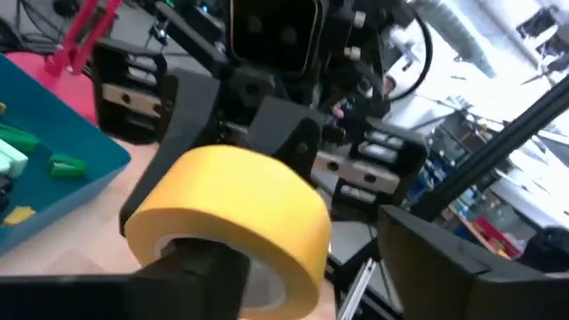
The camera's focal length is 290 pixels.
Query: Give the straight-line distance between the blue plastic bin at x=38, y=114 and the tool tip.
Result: around 432 millimeters
